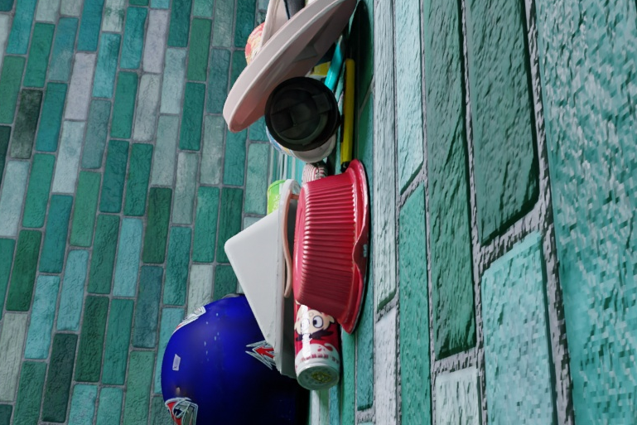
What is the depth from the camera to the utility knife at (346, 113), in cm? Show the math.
Edges: (351, 58), (345, 168)
Real size across the view ~ 13.4 cm
Apparent size = sqrt((351 - 345)**2 + (168 - 58)**2) = 110 px
Focal length ~ 760 px
Distance from the camera = focal length * real size / apparent size = 760 * 13.4 / 110 = 92.6 cm
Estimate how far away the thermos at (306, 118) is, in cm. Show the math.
Edges: (264, 113), (339, 113)
Real size across the view ~ 9.7 cm
Apparent size = 339 - 264 = 75 px
Distance from the camera = focal length * real size / apparent size = 760 * 9.7 / 75 = 98.3 cm
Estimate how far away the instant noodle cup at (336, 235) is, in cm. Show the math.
Edges: (354, 159), (343, 328)
Real size across the view ~ 18.8 cm
Apparent size = sqrt((354 - 343)**2 + (328 - 159)**2) = 169 px
Distance from the camera = focal length * real size / apparent size = 760 * 18.8 / 169 = 84.5 cm
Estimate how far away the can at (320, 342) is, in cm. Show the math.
Edges: (314, 309), (314, 390)
Real size across the view ~ 9.9 cm
Apparent size = 390 - 309 = 81 px
Distance from the camera = focal length * real size / apparent size = 760 * 9.9 / 81 = 92.9 cm
